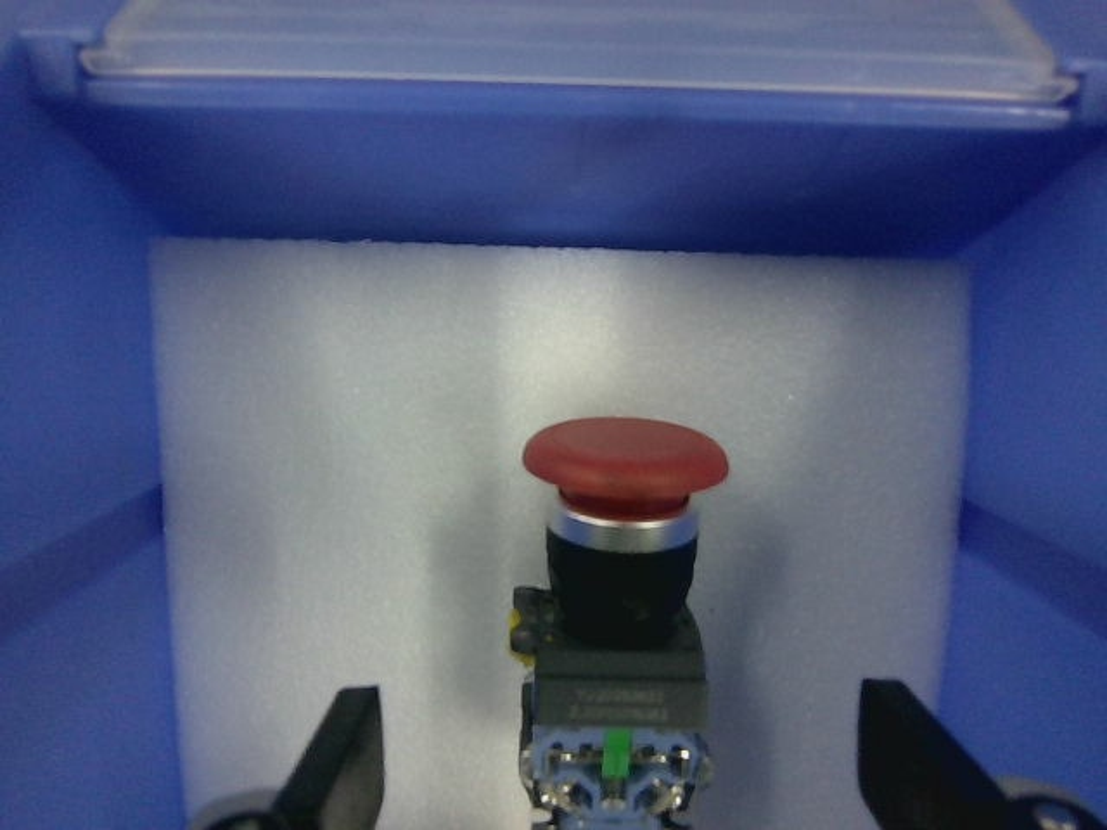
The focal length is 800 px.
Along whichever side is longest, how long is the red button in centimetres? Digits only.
4.1

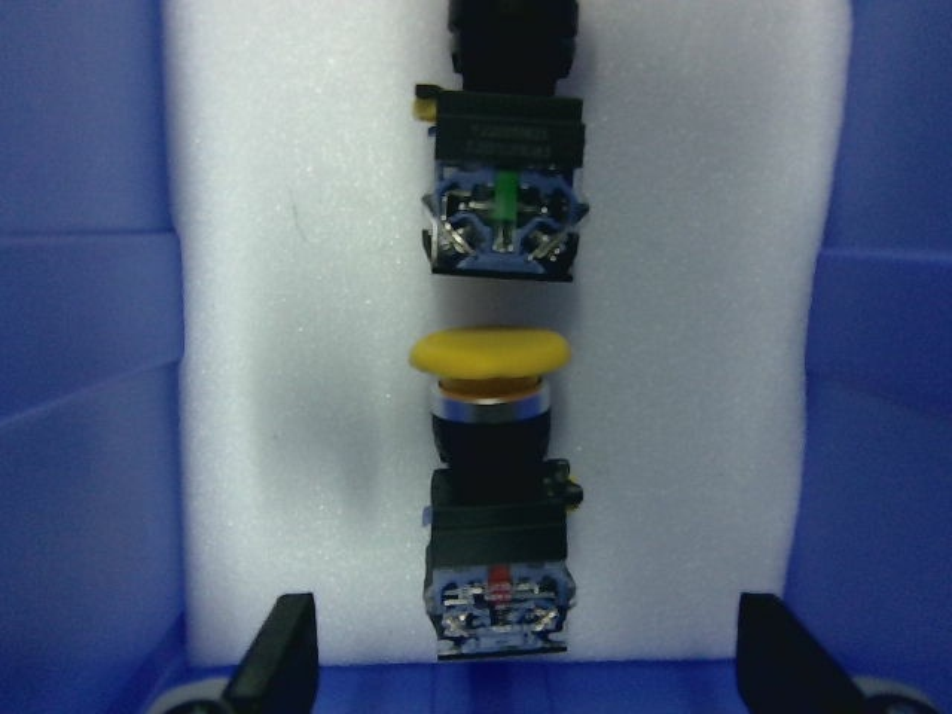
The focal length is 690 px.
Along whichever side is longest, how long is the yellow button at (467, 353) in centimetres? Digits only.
4.1

